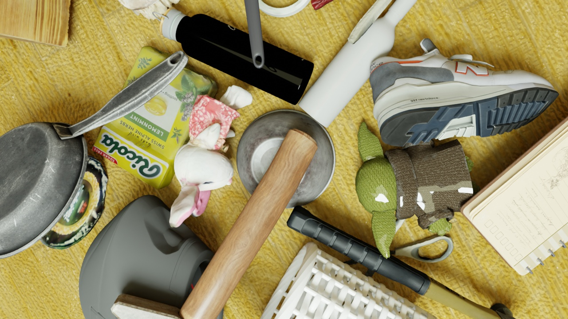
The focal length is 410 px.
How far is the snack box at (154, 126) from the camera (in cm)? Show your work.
Opposite edges: (188, 68), (133, 175)
Real span parallel to the image plane ≈ 17.6 cm
Apparent span = √((188 - 133)² + (175 - 68)²) = 120 px
Depth = focal length × real span / apparent span = 410 × 17.6 / 120 = 60.1 cm
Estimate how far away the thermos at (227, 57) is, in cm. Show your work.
Opposite edges: (162, 20), (307, 85)
Real span parallel to the image plane ≈ 21.6 cm
Apparent span = √((307 - 162)² + (85 - 20)²) = 159 px
Depth = focal length × real span / apparent span = 410 × 21.6 / 159 = 55.7 cm
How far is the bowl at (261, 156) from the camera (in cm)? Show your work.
Opposite edges: (236, 158), (335, 158)
Real span parallel to the image plane ≈ 13.6 cm
Apparent span = 335 - 236 = 99 px
Depth = focal length × real span / apparent span = 410 × 13.6 / 99 = 56.3 cm
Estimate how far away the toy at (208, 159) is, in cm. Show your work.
Opposite edges: (230, 86), (197, 216)
Real span parallel to the image plane ≈ 17.9 cm
Apparent span = √((230 - 197)² + (216 - 86)²) = 134 px
Depth = focal length × real span / apparent span = 410 × 17.9 / 134 = 54.8 cm
